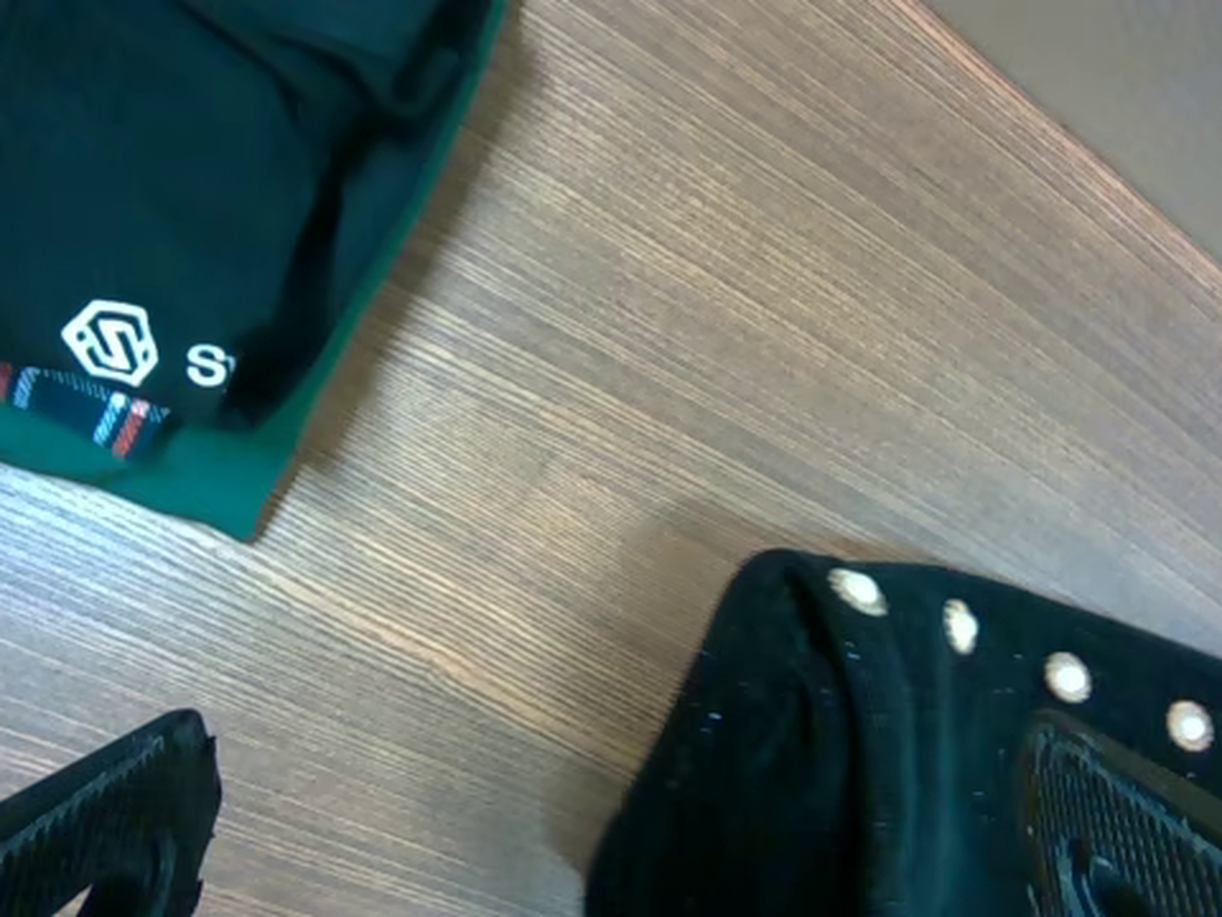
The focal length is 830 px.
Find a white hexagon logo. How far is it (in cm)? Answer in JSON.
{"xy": [108, 332], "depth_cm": 20.4}
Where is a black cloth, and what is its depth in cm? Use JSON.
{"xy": [80, 154], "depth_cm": 19.8}
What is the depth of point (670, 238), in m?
0.354
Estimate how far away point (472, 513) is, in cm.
32.4
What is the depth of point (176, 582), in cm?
29.2
